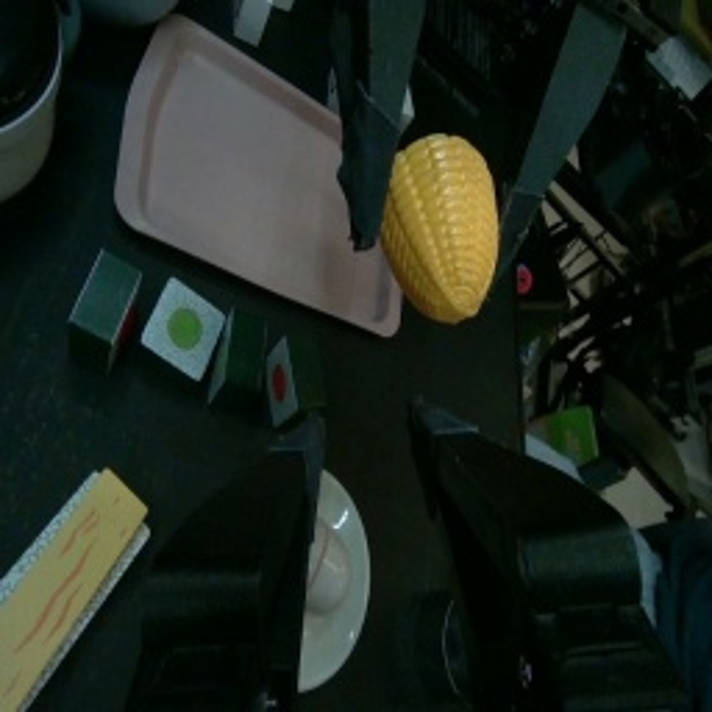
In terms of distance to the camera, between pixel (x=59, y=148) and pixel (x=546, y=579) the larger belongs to pixel (x=59, y=148).
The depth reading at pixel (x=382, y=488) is 31.8 centimeters.
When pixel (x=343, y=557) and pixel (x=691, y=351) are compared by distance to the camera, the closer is pixel (x=343, y=557).
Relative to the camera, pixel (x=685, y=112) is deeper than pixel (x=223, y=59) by 24.7 centimeters.
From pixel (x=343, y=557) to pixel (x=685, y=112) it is 65.1 centimeters.
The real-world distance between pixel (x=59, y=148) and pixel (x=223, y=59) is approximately 13.2 centimeters.
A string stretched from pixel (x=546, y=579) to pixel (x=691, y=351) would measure 259.3 centimeters.
